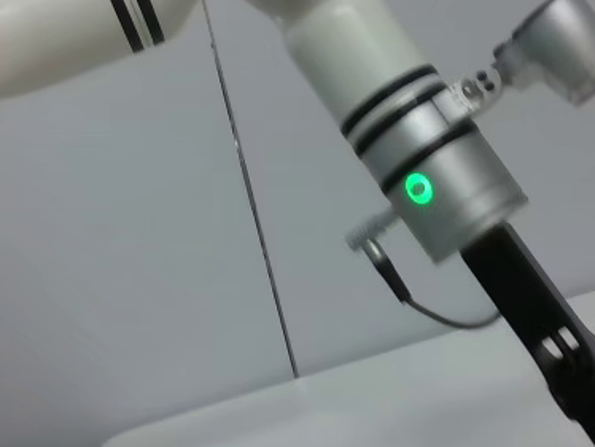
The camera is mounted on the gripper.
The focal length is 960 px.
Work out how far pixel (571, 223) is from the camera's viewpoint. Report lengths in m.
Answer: 0.95 m
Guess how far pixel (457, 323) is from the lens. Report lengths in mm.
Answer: 938 mm
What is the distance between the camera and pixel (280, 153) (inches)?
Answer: 35 in
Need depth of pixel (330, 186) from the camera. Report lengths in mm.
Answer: 902 mm
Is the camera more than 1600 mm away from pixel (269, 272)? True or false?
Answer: false
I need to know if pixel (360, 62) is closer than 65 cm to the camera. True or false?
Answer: true
